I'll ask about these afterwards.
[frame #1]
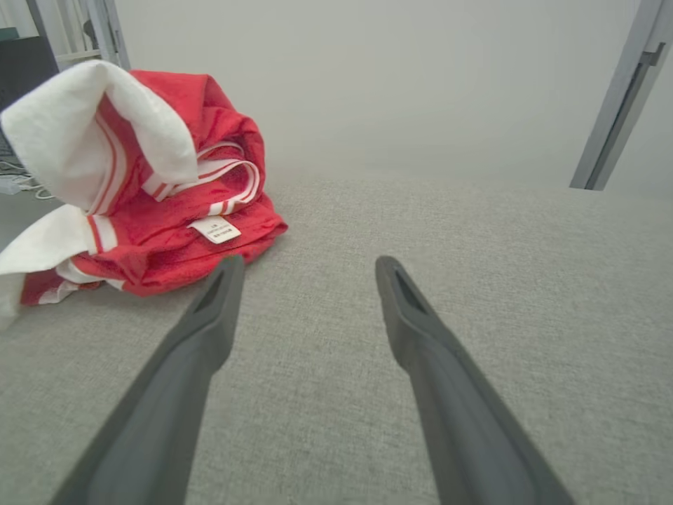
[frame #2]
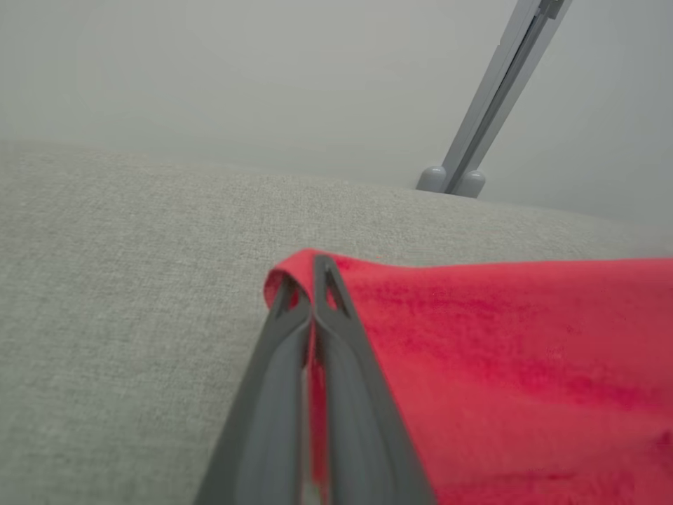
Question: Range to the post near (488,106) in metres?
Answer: 0.495

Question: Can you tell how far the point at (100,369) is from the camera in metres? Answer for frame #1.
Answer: 0.201

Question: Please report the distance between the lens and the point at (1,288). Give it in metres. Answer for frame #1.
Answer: 0.216

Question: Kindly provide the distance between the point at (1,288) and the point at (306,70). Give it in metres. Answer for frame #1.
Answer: 0.627

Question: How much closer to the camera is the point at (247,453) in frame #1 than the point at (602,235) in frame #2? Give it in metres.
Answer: 0.122

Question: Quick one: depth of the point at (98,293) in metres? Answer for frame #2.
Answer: 0.151

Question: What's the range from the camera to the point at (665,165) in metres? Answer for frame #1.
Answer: 0.619

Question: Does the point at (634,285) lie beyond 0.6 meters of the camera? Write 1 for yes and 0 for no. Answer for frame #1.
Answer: 0

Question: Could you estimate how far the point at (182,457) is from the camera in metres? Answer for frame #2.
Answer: 0.114

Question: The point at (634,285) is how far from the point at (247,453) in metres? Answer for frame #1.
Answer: 0.281

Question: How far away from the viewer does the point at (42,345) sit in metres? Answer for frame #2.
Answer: 0.129

